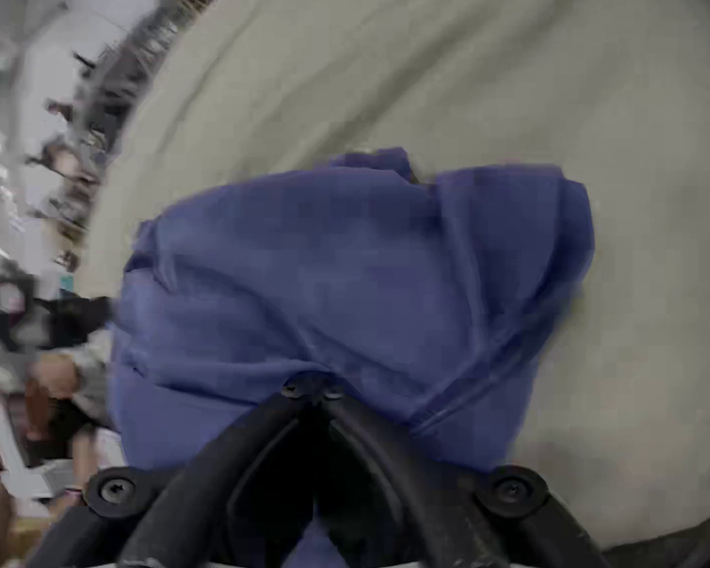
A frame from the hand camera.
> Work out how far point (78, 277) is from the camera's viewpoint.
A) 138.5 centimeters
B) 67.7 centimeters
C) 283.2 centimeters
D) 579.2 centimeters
B
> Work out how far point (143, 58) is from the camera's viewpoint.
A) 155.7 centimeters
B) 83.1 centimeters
B
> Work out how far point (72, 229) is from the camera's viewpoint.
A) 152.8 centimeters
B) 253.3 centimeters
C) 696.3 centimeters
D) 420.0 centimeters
B
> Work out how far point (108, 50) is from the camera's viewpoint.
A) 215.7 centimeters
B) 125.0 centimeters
B
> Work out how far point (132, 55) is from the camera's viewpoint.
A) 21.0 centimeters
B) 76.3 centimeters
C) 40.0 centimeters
B
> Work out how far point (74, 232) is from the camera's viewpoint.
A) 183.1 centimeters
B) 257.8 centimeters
B
